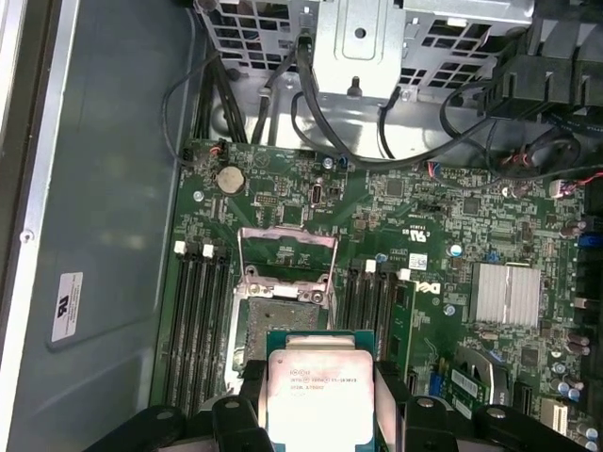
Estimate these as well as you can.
How far does the cpu cover seen at (x=287, y=247) lie from the point of view of this shot (inches)? 11.0
Could you estimate how far the point at (x=124, y=245) is from the camera (inches)? 8.5
Compute the depth of the point at (x=448, y=388) in camera coordinates. [inches] 9.6
